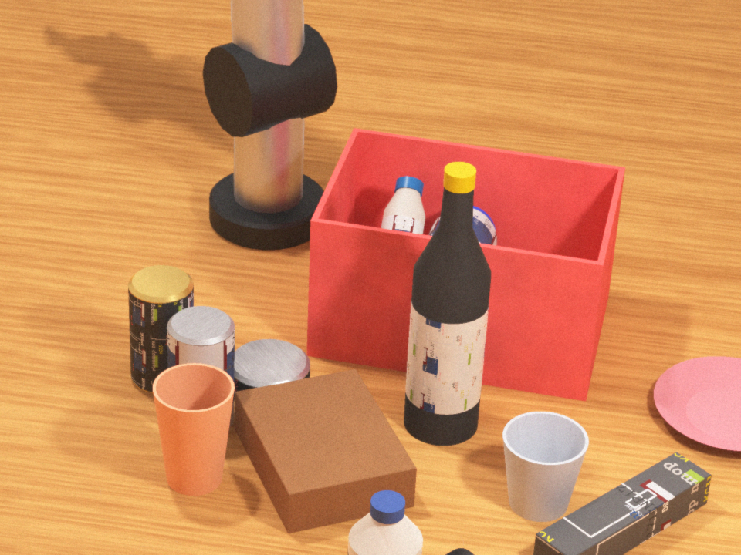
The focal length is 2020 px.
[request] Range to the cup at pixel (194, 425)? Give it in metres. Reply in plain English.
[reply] The depth of the cup at pixel (194, 425) is 1.90 metres.
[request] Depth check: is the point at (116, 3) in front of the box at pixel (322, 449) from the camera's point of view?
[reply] No.
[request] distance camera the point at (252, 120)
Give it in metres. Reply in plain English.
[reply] Along the camera's viewing axis, the point at (252, 120) is 2.22 metres out.
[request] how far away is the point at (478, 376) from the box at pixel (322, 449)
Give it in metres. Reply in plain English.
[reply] As the crow flies, the box at pixel (322, 449) to the point at (478, 376) is 0.18 metres.
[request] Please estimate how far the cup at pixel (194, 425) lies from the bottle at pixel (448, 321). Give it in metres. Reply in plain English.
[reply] The estimated distance from the bottle at pixel (448, 321) to the cup at pixel (194, 425) is 0.27 metres.
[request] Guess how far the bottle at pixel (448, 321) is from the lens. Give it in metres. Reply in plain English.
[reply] The z-distance from the camera to the bottle at pixel (448, 321) is 1.95 metres.
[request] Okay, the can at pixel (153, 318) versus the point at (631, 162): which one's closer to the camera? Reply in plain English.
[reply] Looking at the can at pixel (153, 318) and the point at (631, 162), the camera sits closer to the can at pixel (153, 318).
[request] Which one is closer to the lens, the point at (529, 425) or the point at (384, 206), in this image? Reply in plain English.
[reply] Depth-wise, of the point at (529, 425) and the point at (384, 206), the nearer is the point at (529, 425).
